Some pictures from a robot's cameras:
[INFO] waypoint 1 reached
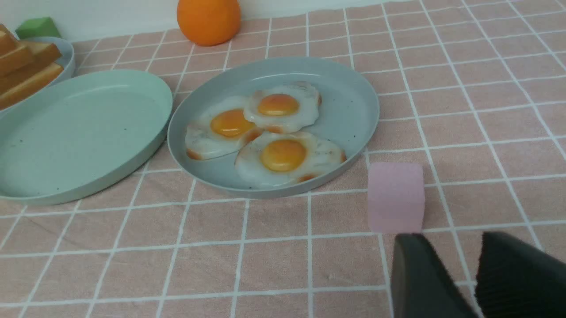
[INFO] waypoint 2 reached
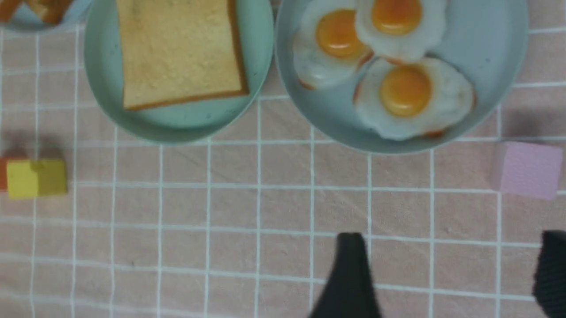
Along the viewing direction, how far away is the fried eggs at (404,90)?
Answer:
The fried eggs at (404,90) sits about 310 mm away.
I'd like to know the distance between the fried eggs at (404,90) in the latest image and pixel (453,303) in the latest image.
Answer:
The distance is about 169 mm.
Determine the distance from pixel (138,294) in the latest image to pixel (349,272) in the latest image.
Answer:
Estimated: 344 mm.
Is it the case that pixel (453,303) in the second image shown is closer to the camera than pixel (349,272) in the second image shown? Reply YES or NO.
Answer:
NO
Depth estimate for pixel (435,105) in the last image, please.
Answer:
Around 306 mm.
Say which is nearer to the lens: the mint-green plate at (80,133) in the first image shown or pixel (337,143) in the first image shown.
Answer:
Looks like pixel (337,143) in the first image shown.
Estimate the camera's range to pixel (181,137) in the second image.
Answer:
Approximately 360 mm.
